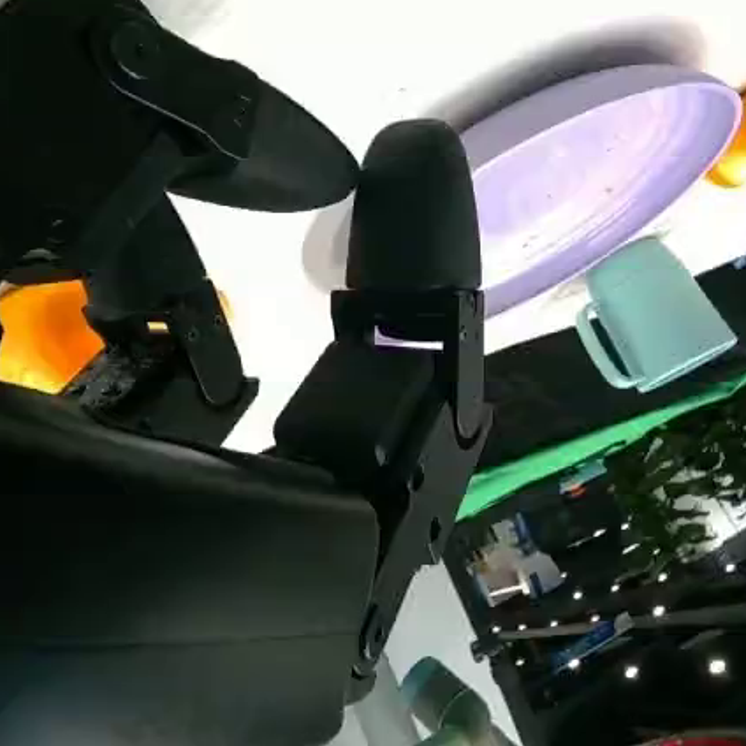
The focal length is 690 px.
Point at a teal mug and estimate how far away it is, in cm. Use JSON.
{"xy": [653, 315], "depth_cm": 48.1}
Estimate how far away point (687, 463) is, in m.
3.716
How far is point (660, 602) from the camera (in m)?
3.873
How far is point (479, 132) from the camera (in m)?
0.233
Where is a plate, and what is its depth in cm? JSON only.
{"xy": [600, 169], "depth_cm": 33.9}
